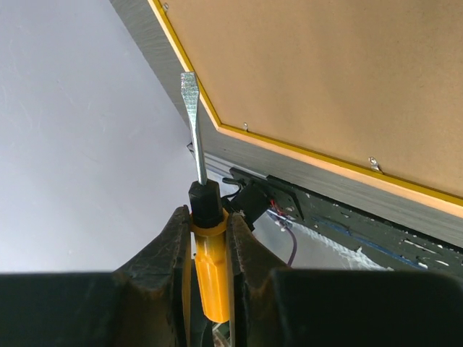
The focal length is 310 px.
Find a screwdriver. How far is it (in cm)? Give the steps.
Position in the image: (207, 227)
Endpoints: (189, 198), (220, 196)
Size in the image = sqrt((220 - 189)^2 + (198 - 196)^2) = 31 px
Actual size ≈ 1.3 cm
Depth = focal length * actual size / size in the image = 310 * 1.3 / 31 = 13.0 cm
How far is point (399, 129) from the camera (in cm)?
26.5
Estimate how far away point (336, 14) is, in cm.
24.0
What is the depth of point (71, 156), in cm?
72.1
